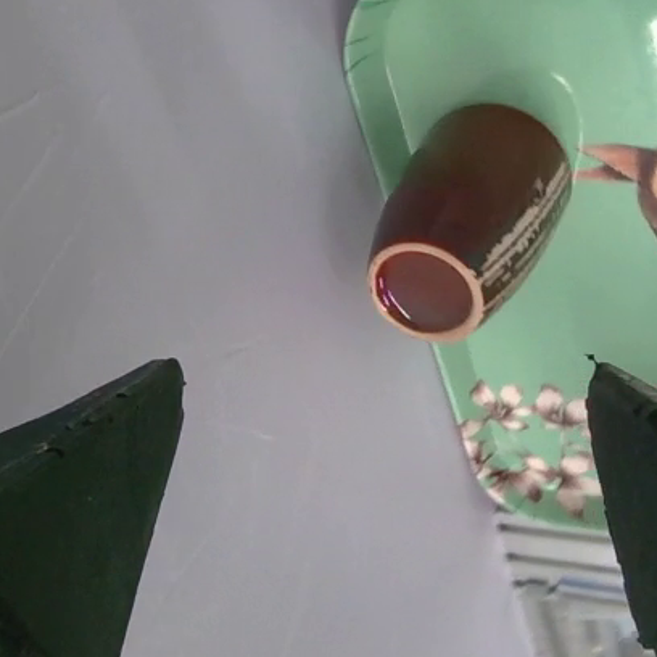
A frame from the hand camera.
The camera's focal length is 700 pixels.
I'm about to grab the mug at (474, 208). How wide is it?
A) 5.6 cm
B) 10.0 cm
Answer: A)
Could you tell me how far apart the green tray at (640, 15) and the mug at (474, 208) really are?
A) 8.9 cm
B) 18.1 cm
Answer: A)
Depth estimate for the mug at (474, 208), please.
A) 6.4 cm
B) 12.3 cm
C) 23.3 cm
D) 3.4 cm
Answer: C)
